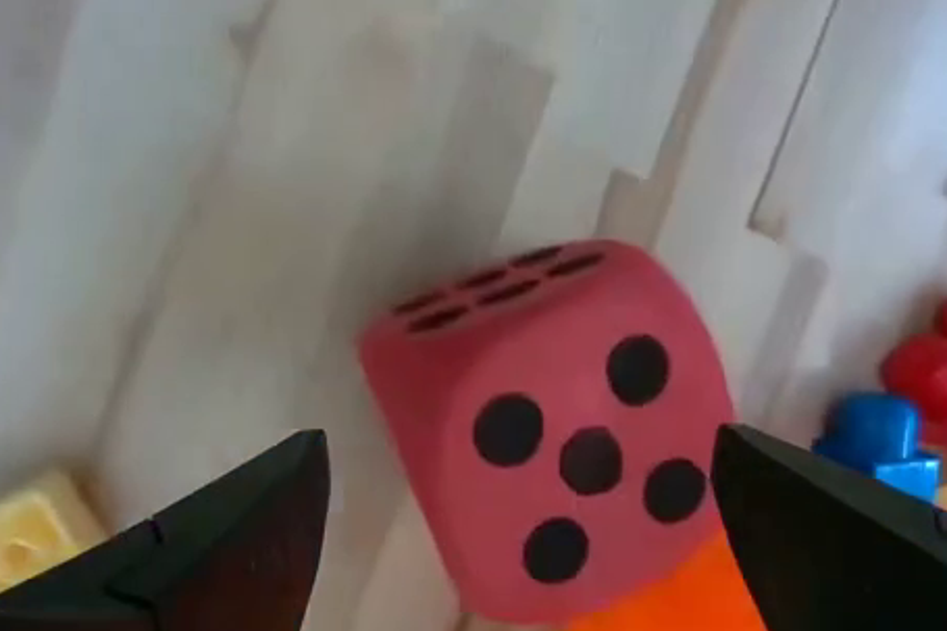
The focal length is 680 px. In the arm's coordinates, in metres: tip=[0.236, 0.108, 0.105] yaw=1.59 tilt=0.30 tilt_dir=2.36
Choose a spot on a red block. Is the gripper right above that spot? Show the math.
Red block: at (548, 382)
Spot straight below the gripper: (483, 410)
Gap right in the image: about 0.014 m
Gap up in the image: about 0.006 m
Image right, in the arm's axes = (cos(yaw), sin(yaw)) = (cos(1.59), sin(1.59)) = (-0.019, 1.000)
Image up, in the arm's axes = (-sin(yaw), cos(yaw)) = (-1.000, -0.019)
Move = gap right * image right + gap up * image up = 0.014 * (-0.019, 1.000) + 0.006 * (-1.000, -0.019) = (-0.006, 0.014) m
Goal = tip + move = (0.236, 0.108) + (-0.006, 0.014) = (0.230, 0.122) m
Distance to move = sqrt((-0.006)^2 + 0.014^2) = 0.015 m
Lined up (within 0.02 m)? 0.015 < 0.02, so yes
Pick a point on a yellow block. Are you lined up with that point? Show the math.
Yellow block: at (34, 529)
Spot straight below the gripper: (483, 410)
Gap right in the image: about -0.111 m
Gap up in the image: about -0.041 m
Image right, in the arm's axes = (cos(yaw), sin(yaw)) = (cos(1.59), sin(1.59)) = (-0.019, 1.000)
Image up, in the arm's axes = (-sin(yaw), cos(yaw)) = (-1.000, -0.019)
Move = gap right * image right + gap up * image up = -0.111 * (-0.019, 1.000) + (-0.041) * (-1.000, -0.019) = (0.043, -0.110) m
Goal = tip + move = (0.236, 0.108) + (0.043, -0.110) = (0.279, -0.002) m
Distance to move = sqrt(0.043^2 + (-0.110)^2) = 0.118 m
Lined up (within 0.02 m)? 0.118 >= 0.02, so no
